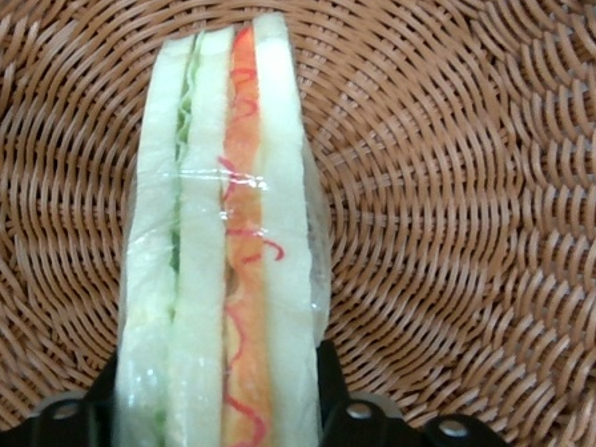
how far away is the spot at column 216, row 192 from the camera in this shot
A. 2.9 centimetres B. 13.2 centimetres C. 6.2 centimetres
B
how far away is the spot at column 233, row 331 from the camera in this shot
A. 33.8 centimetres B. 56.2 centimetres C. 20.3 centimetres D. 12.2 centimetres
D
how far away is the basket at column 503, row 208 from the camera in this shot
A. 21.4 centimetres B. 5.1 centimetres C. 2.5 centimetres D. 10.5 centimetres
A
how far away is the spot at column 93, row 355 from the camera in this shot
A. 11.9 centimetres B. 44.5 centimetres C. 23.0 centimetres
C
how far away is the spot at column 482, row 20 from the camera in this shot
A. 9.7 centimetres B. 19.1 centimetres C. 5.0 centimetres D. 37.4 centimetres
B
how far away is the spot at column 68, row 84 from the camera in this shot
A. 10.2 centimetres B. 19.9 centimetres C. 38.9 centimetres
B
